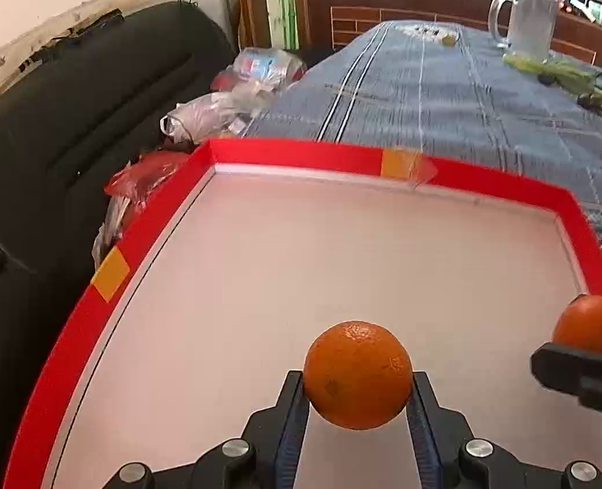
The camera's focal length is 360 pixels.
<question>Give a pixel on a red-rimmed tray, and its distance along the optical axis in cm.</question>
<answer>(304, 158), 23.7 centimetres</answer>
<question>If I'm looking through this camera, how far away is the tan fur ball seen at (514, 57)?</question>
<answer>not in the image</answer>
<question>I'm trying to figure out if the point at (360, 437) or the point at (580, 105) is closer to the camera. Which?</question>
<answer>the point at (360, 437)</answer>
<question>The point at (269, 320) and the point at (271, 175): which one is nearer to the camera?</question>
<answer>the point at (269, 320)</answer>
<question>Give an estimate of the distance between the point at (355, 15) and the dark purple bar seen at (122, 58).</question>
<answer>not in frame</answer>
